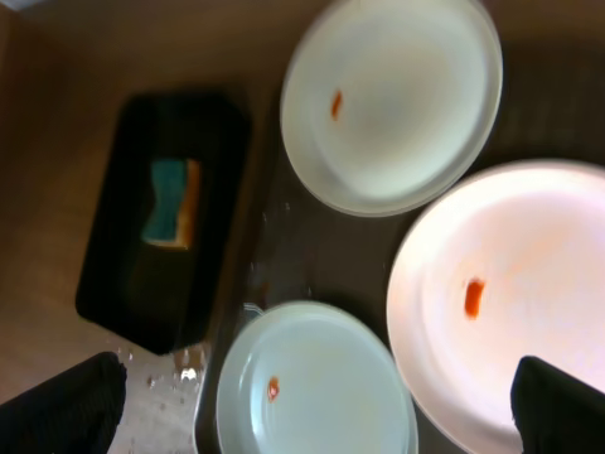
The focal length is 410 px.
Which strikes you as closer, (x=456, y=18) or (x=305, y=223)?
(x=456, y=18)

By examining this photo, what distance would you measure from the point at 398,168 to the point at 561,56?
141mm

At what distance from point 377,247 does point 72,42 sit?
2.224ft

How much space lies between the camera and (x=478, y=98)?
296mm

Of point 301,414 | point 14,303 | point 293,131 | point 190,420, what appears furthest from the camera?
point 14,303

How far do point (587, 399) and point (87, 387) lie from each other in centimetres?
9.4

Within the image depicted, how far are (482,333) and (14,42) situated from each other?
39.98 inches

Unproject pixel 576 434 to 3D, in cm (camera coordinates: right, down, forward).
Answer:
(4.9, 3.7, 7.1)

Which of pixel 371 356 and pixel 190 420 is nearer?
pixel 371 356

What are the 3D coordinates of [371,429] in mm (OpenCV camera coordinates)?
(54, 158, 317)

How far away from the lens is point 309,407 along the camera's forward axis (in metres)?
0.348

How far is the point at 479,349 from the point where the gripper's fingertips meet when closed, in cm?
23.0

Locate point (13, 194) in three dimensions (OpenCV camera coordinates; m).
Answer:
(-0.502, -0.056, 0.721)

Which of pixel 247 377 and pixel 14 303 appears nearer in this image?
pixel 247 377

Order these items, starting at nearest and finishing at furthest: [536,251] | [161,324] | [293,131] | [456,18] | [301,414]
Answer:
[536,251] < [456,18] < [301,414] < [293,131] < [161,324]

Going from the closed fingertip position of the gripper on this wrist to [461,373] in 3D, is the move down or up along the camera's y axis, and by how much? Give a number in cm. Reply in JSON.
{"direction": "down", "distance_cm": 7.0}

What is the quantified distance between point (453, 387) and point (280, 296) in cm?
16.9

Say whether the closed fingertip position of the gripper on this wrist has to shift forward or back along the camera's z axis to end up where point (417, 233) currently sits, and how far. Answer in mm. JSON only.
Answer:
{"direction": "forward", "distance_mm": 208}

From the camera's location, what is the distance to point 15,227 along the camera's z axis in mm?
693

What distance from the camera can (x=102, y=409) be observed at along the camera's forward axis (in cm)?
8.8

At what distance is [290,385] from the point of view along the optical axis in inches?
14.24

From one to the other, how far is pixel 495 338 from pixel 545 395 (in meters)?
0.221

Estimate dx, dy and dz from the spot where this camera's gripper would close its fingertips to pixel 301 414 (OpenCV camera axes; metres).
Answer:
(-0.003, 0.127, 0.257)

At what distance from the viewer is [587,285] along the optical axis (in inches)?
9.96

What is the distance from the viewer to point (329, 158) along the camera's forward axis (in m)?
0.372

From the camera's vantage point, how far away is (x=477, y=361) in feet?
0.926

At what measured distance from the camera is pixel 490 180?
0.277 meters
